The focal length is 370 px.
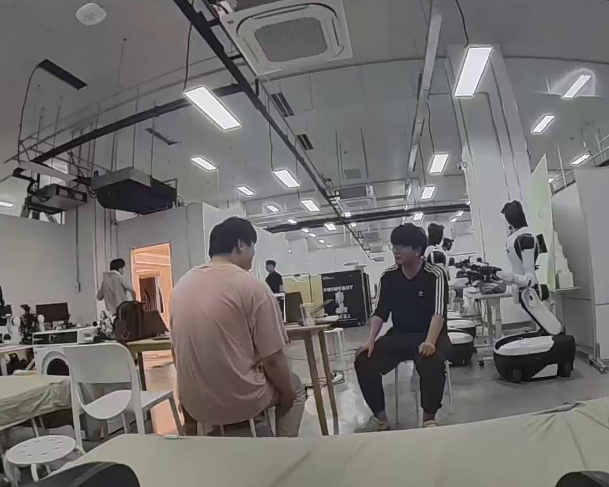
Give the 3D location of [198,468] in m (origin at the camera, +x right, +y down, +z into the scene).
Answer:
(-0.301, 0.591, 0.848)

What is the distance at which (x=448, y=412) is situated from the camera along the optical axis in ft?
7.242

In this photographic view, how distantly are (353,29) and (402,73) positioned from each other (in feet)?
5.139

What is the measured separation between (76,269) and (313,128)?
595.4 centimetres

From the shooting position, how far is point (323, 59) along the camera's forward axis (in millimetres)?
3505

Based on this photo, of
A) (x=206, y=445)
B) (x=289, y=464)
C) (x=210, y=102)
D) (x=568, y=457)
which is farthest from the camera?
(x=210, y=102)

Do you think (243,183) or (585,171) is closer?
(585,171)

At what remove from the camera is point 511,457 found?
0.669 meters

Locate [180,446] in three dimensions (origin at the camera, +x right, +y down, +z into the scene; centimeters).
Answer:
(-41.1, 62.4, 101.3)

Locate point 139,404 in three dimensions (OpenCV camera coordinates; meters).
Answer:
(-0.779, 0.710, 1.491)

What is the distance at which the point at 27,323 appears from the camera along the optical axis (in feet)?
13.120

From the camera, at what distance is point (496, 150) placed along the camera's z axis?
18.347ft

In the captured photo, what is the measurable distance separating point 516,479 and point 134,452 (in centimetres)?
108.9

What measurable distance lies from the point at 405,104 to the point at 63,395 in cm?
746.0

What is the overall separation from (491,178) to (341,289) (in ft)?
13.510

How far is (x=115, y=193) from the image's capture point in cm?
648.5

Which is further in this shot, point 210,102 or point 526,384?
point 210,102

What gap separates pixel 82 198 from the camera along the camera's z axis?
22.414ft

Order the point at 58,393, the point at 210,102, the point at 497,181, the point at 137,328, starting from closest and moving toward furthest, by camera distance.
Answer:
the point at 58,393, the point at 137,328, the point at 210,102, the point at 497,181

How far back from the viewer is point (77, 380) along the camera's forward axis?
5.002 ft

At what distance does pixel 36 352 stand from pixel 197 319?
1.940 meters

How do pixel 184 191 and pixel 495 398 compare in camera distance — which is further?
pixel 184 191

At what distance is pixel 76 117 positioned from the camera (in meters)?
6.450
